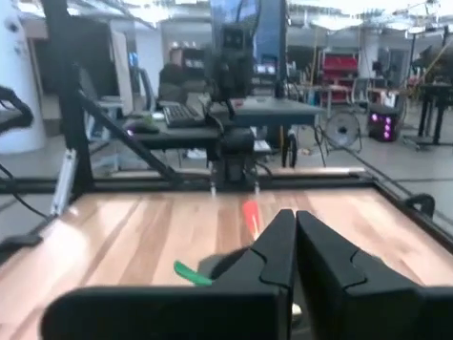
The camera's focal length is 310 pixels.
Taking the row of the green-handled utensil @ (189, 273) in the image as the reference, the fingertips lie above it.
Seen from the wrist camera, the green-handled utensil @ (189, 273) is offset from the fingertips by 3.5 in left.
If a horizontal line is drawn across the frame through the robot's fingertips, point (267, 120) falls above it.
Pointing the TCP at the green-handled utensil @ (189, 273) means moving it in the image down.
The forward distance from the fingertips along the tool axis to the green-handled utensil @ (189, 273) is 6.5 in.
